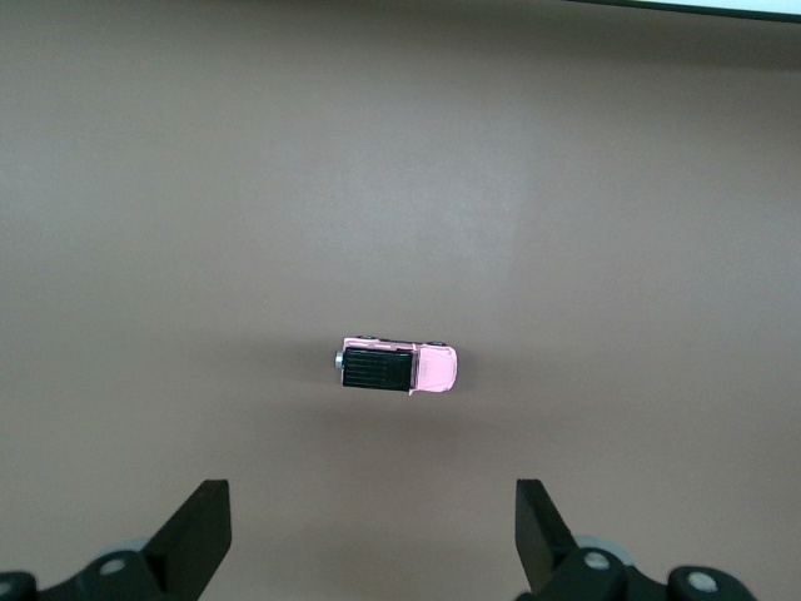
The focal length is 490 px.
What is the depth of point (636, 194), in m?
0.54
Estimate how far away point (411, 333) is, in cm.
55.1
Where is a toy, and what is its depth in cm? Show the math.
Position in the image: (382, 363)
Edges: (335, 360), (456, 370)
Span in pixels = √((456 − 335)² + (370 − 360)²) = 121 px
Physical span ≈ 13.1 cm
Distance = focal length × physical span / span in pixels = 490 × 13.1 / 121 = 53.0 cm
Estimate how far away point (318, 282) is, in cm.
54.7
